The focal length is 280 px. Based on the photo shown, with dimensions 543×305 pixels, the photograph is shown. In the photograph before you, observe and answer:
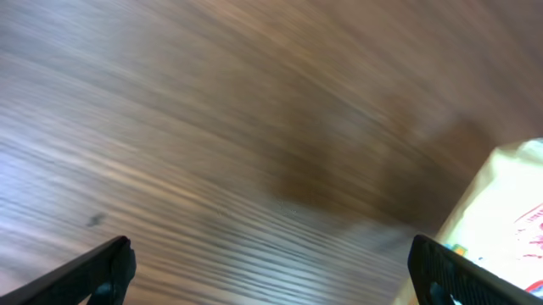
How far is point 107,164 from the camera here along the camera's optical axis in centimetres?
21.2

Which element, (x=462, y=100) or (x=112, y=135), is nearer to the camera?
(x=112, y=135)

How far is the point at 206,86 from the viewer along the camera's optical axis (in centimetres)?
21.8

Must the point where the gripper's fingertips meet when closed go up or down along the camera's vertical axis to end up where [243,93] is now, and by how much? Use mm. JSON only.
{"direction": "up", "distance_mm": 83}

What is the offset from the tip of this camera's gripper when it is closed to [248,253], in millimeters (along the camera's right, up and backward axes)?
(-22, -64, -173)

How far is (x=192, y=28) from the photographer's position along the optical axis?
0.204 meters

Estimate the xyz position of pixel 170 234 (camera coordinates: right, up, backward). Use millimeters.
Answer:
(-89, -71, -241)

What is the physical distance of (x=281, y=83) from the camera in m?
0.235

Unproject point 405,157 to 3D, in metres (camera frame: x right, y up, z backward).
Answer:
(0.144, -0.004, -0.294)

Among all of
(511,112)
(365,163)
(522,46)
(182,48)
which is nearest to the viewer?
(182,48)

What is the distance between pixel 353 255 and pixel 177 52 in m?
0.271

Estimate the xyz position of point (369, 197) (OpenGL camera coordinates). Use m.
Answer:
(0.104, -0.048, -0.294)

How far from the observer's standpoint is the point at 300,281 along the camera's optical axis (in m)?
0.297

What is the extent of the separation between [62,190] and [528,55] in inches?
18.91

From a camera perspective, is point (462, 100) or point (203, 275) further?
point (462, 100)

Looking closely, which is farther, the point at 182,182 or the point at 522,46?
the point at 522,46

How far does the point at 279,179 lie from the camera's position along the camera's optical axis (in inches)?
10.13

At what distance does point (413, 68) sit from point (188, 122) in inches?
8.65

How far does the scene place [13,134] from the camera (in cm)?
18.9

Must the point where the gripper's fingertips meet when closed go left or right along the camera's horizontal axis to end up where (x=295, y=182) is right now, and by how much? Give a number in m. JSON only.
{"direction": "right", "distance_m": 0.023}

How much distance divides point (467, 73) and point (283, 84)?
0.206 metres

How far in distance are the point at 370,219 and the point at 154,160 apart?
0.228 metres

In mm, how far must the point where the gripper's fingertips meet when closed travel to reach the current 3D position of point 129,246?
47

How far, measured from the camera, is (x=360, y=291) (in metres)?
0.327

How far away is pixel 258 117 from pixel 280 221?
0.344ft

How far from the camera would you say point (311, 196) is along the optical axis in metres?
0.272

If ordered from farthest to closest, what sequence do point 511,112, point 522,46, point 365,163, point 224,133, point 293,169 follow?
point 511,112 → point 522,46 → point 365,163 → point 293,169 → point 224,133
